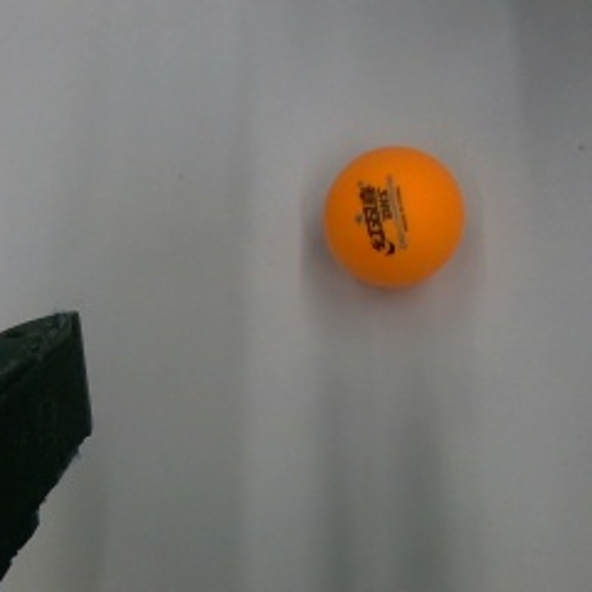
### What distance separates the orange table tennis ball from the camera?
14 cm.

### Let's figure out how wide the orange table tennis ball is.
4 cm.

